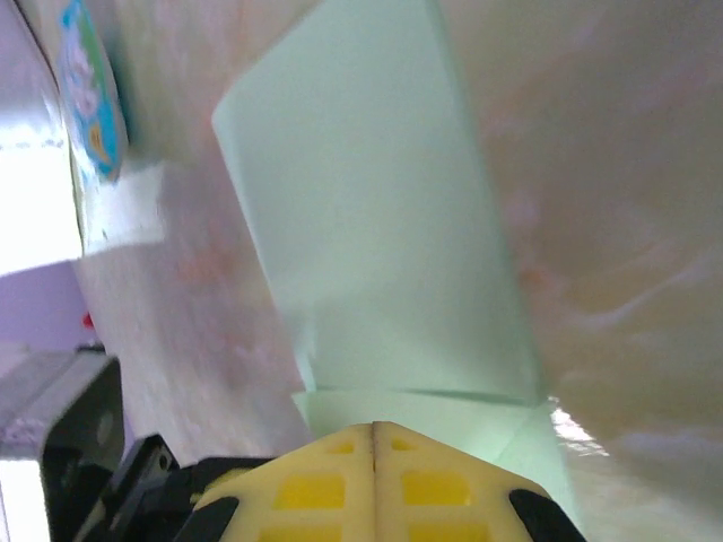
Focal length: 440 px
how far the spot at pixel [395, 202] from the paper at pixel [373, 226]
I need it in mm. Roughly is fine.
~11 mm

Which object has the greater depth, the spot at pixel [303, 382] or the paper at pixel [373, 226]?
the spot at pixel [303, 382]

Is the spot at pixel [164, 356] nearer than 190 mm to the camera or not? True or false?
false

the depth at the spot at pixel [395, 202] (mm)? Roughly is fine.
~107 mm

Can you measure the spot at pixel [134, 69] to the spot at pixel [476, 303] (mm)? Roughly is fine.
~208 mm

Find the depth of the spot at pixel [476, 303]. I need it in mm. Roughly is fine.
~97 mm

What depth does the camera see the spot at pixel [90, 225] at (mm)? Roughly is fine.
~419 mm

Of the spot at pixel [647, 468] and the spot at pixel [134, 69], which sits deeper in the scene?
the spot at pixel [134, 69]

